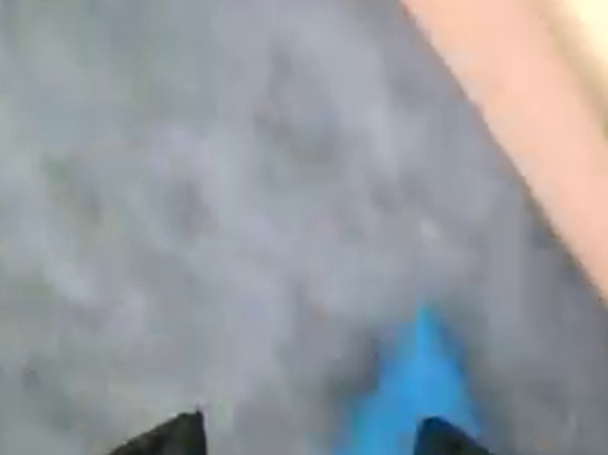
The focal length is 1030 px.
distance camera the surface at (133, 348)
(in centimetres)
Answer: Roughly 14.2 centimetres.
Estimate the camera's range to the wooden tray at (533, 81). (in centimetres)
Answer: Its depth is about 10.8 centimetres.
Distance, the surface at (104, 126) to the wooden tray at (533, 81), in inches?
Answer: Around 2.0 inches, point to point.
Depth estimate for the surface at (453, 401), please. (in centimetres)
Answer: The depth is 13.4 centimetres.
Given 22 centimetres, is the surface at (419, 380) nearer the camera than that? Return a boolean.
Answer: True
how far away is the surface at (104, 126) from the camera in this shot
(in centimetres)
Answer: Close to 12.7 centimetres.
